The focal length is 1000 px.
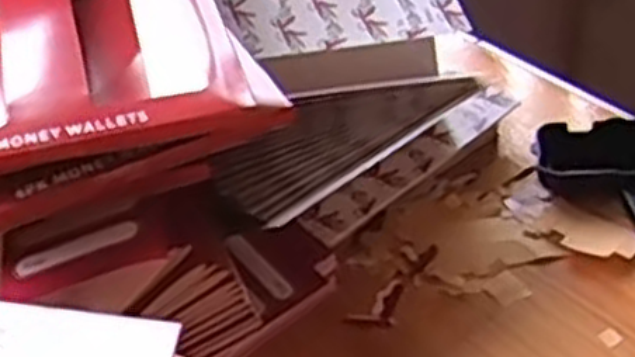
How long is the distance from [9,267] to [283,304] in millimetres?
155

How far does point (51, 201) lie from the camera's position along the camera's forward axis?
1.584 ft

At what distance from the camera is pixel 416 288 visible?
611mm

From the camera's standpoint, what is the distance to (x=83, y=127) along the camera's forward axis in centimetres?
47.8

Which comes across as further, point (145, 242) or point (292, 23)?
point (292, 23)

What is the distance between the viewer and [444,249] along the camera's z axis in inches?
24.86

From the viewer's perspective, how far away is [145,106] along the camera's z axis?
19.23 inches

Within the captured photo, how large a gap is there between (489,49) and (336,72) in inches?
9.78

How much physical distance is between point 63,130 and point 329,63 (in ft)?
0.621

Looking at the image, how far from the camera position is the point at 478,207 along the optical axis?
2.146 ft

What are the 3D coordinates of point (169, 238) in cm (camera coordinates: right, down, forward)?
(-7.4, 3.0, 50.1)

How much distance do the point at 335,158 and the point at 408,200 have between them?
8.9 cm

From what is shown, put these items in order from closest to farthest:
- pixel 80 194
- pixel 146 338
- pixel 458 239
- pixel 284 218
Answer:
1. pixel 146 338
2. pixel 80 194
3. pixel 284 218
4. pixel 458 239

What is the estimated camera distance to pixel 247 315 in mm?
557

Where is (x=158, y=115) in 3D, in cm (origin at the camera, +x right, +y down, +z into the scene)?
(-7.7, -3.0, 48.3)

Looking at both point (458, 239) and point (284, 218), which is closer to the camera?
point (284, 218)

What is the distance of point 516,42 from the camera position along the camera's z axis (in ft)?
6.314

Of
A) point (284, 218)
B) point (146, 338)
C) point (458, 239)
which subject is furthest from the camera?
point (458, 239)

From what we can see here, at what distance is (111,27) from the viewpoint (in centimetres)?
57.5

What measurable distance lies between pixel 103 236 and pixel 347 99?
173 mm

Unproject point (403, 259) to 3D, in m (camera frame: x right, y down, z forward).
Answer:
(0.053, 0.050, 0.623)

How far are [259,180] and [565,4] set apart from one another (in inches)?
54.15

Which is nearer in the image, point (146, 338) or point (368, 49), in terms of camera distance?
point (146, 338)
